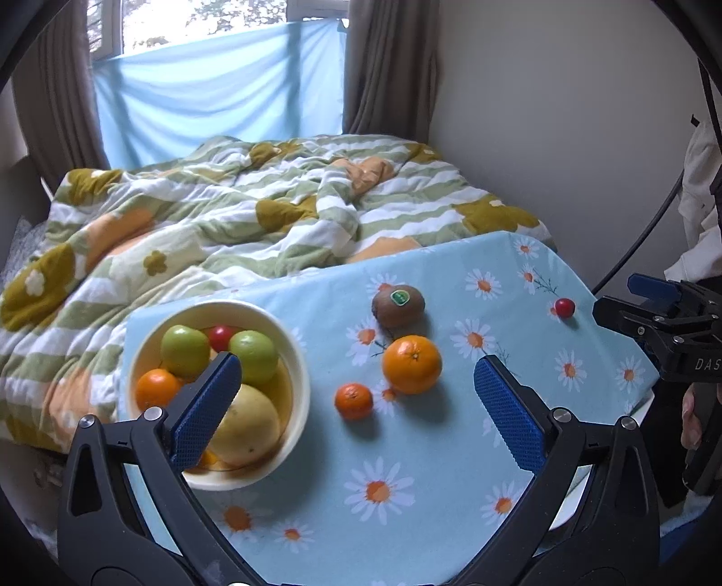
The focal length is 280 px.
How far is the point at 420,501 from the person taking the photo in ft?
0.61

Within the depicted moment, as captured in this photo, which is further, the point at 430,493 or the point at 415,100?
the point at 415,100

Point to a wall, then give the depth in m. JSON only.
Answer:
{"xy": [563, 112], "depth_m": 0.603}

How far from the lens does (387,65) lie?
1.06 m

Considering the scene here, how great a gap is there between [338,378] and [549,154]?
0.97 m

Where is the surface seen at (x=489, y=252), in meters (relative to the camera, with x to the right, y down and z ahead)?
(0.219, -0.039, 0.430)

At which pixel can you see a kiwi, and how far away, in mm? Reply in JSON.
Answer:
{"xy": [397, 305], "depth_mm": 299}

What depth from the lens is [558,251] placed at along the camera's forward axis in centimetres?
80.4

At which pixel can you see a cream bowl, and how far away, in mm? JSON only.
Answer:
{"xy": [296, 360], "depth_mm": 249}

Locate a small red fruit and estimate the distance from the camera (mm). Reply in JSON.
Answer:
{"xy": [563, 308], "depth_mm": 336}

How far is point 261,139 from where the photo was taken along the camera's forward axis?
1.28 metres

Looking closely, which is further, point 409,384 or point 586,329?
point 586,329

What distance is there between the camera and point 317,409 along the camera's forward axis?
0.25 m

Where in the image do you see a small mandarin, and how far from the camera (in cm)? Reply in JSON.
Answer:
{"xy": [353, 400], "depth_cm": 22.9}

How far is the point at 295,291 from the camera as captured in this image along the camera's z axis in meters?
0.35

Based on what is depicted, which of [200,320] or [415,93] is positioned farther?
[415,93]

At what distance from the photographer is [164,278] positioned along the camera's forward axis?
562mm

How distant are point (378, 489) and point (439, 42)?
1588 millimetres

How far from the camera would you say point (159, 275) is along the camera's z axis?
1.820 ft

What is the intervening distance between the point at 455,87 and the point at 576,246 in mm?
876

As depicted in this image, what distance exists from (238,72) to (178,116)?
369 mm

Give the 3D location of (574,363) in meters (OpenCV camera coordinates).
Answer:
(0.301, 0.124, 0.287)
